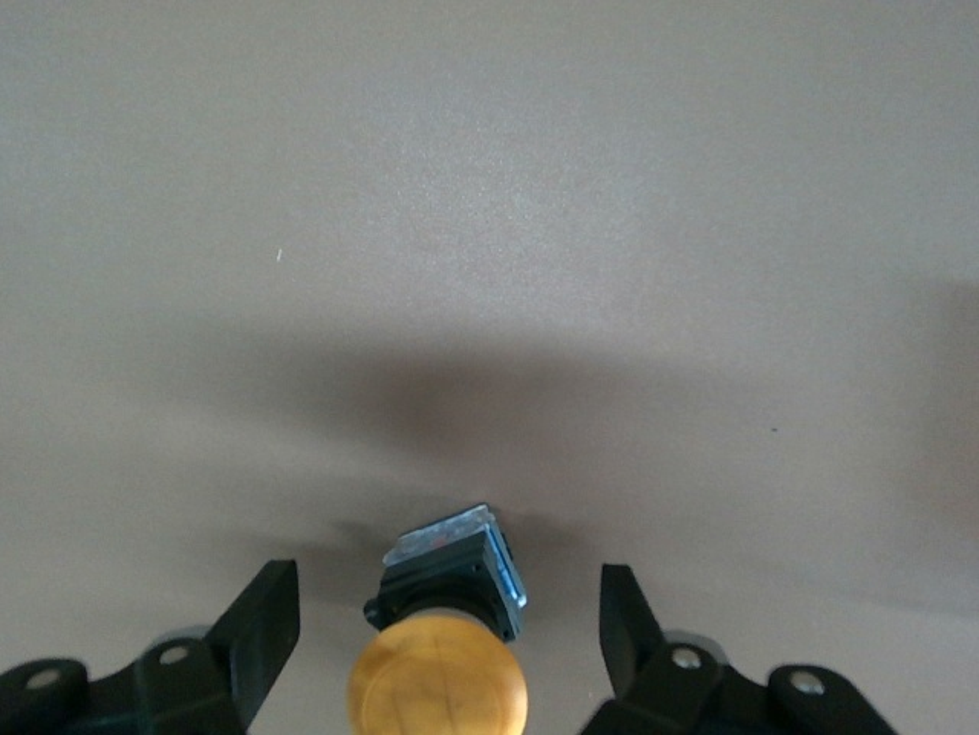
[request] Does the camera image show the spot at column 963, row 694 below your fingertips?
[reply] Yes.
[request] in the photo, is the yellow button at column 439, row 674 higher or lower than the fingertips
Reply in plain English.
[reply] In the photo, the yellow button at column 439, row 674 appears lower than the fingertips.
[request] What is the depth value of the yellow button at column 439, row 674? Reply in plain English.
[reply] The yellow button at column 439, row 674 lies at roughly 11.7 cm from the camera.
